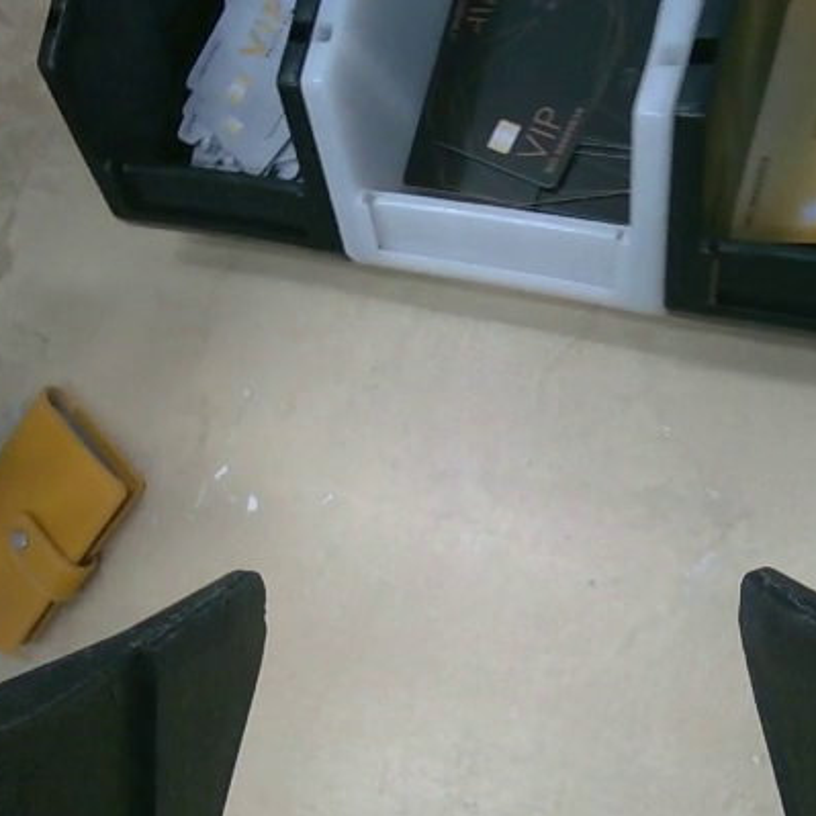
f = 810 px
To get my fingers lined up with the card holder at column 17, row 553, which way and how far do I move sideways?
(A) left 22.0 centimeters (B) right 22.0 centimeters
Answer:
(A) left 22.0 centimeters
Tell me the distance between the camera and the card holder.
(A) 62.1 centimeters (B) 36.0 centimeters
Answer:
(B) 36.0 centimeters
